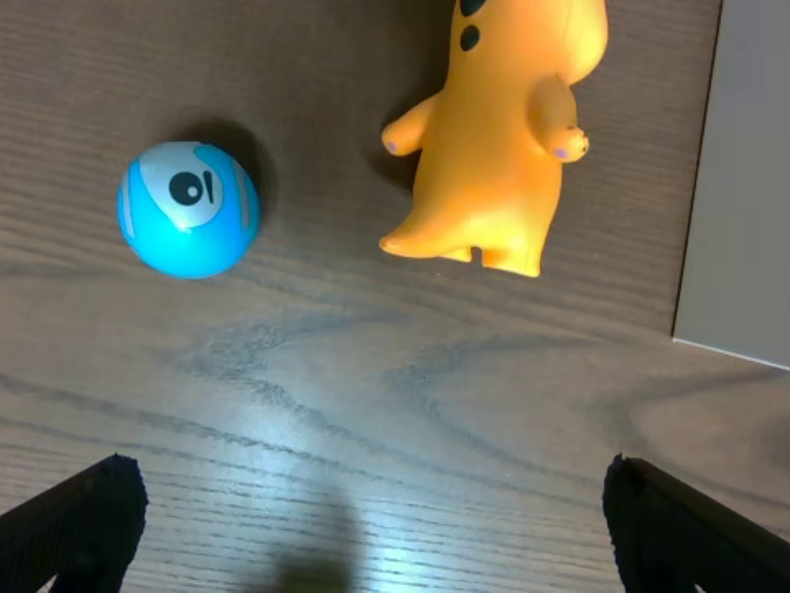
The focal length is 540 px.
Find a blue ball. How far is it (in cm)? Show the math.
Location: (188, 200)
Edges: (117, 210), (259, 210)
Span in pixels = 259 − 117 = 142 px
Actual span ≈ 5.6 cm
Depth = focal length × actual span ÷ span in pixels = 540 × 5.6 ÷ 142 = 21.3 cm
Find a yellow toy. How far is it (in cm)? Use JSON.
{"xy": [494, 130], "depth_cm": 21.0}
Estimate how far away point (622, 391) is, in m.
0.284
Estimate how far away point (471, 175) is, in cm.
21.2
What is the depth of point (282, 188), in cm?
26.6
